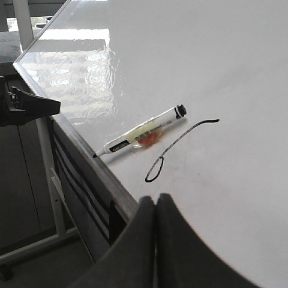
the whiteboard located at (x=249, y=90) distance to camera: 32 cm
the stand leg located at (x=49, y=174) distance to camera: 116 cm
the surface at (x=132, y=12) distance to camera: 61 cm
the surface at (x=77, y=119) distance to camera: 52 cm
the surface at (x=265, y=234) distance to camera: 24 cm
the surface at (x=284, y=25) distance to camera: 33 cm
distance between the stand leg located at (x=49, y=174) and the surface at (x=265, y=234): 103 cm
